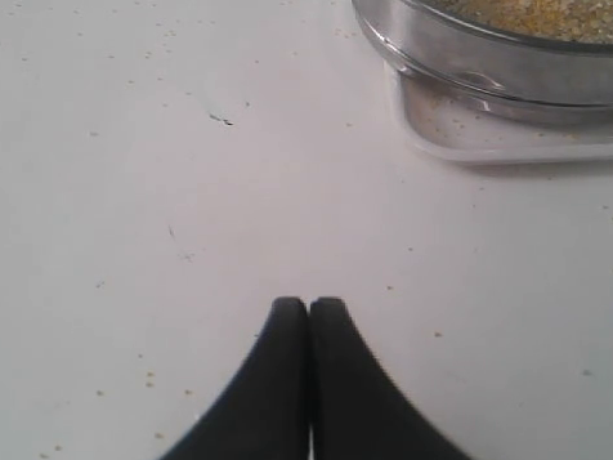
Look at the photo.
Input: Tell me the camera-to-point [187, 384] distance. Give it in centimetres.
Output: Approximately 23.2 cm.
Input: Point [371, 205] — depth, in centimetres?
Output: Approximately 28.0 cm.
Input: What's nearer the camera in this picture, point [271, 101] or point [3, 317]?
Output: Point [3, 317].
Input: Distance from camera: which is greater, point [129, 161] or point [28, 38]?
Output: Point [28, 38].
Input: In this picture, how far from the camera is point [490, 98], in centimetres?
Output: Approximately 28.4 cm.
